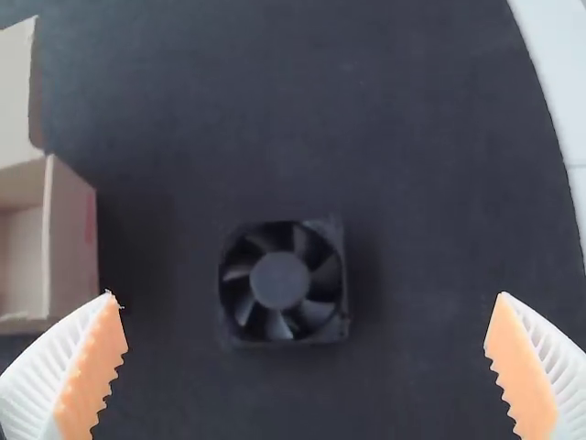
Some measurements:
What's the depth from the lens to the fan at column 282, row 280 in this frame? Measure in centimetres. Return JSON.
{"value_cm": 35.8}
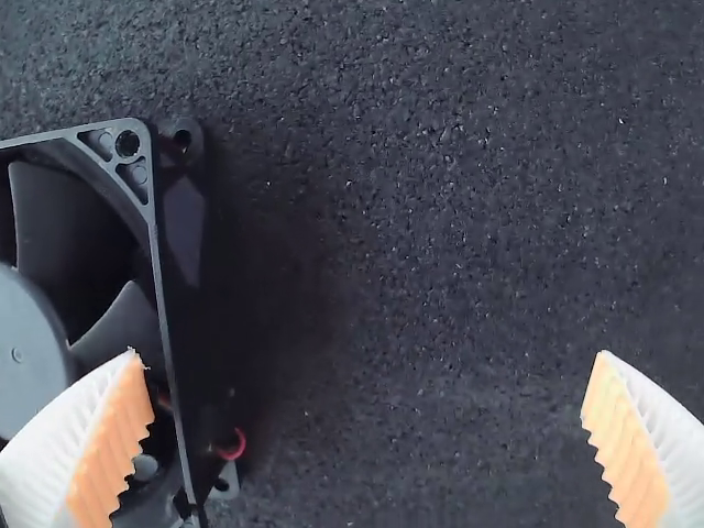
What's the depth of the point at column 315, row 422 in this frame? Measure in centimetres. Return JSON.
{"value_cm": 13.8}
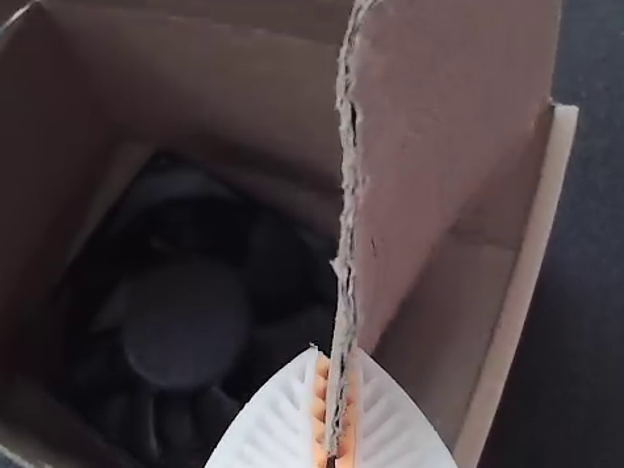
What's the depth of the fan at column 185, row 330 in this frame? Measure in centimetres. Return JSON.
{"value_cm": 23.7}
